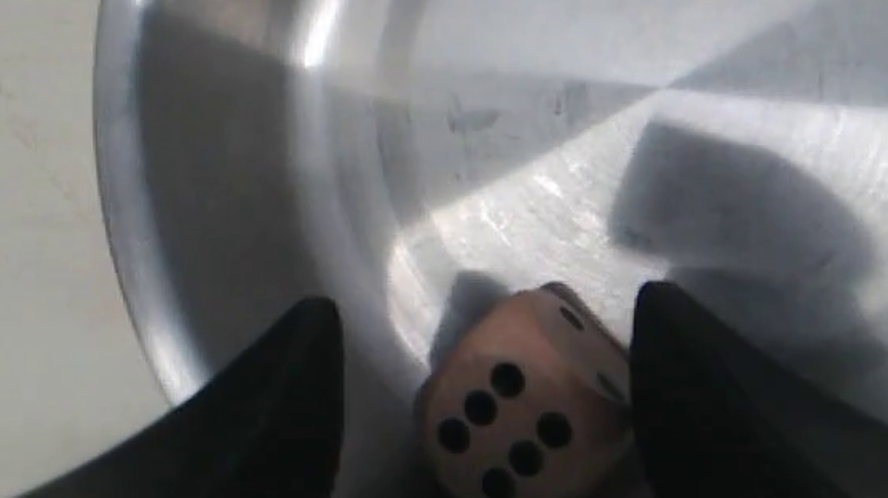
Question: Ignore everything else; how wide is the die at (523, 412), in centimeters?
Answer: 3.9 centimeters

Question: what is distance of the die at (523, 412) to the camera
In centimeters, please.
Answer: 11.6 centimeters

